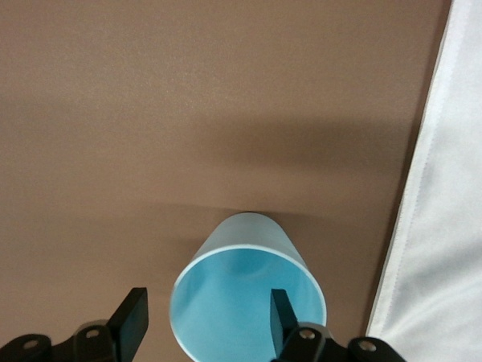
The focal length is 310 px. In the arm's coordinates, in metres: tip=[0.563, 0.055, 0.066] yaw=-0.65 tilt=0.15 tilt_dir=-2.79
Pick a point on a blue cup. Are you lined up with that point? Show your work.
Blue cup: at (249, 257)
Where the gripper would land: (221, 258)
Error right in the picture ≈ 0.021 m
Error up in the picture ≈ 0.001 m
Picture right, in the arm's axes = (cos(yaw), sin(yaw)) = (cos(-0.65), sin(-0.65)) = (0.796, -0.605)
Picture up, in the arm's axes = (-sin(yaw), cos(yaw)) = (0.605, 0.796)
Move = error right * picture right + error up * picture up = 0.021 * (0.796, -0.605) + 0.001 * (0.605, 0.796) = (0.017, -0.012) m
Target = tip + move = (0.563, 0.055) + (0.017, -0.012) = (0.580, 0.043) m
Length of the move = sqrt(0.017^2 + (-0.012)^2) = 0.021 m
Lined up (within 0.02 m)? 0.021 >= 0.02, so no
